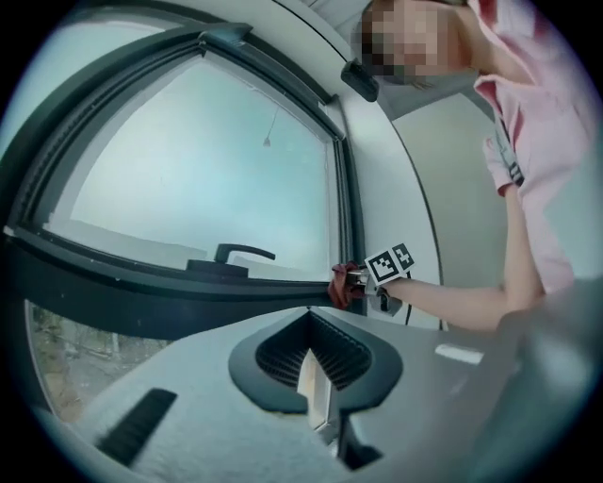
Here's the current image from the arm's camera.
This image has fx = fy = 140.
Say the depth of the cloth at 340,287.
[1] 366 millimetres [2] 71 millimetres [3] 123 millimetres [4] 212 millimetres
[1]
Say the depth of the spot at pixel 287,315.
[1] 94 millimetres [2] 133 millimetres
[1]
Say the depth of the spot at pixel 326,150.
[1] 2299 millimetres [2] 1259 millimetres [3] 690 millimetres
[3]
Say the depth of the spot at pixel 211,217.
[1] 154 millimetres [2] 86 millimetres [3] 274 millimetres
[3]
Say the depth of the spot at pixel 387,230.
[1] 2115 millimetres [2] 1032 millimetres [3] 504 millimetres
[3]
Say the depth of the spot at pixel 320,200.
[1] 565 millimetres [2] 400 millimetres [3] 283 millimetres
[1]
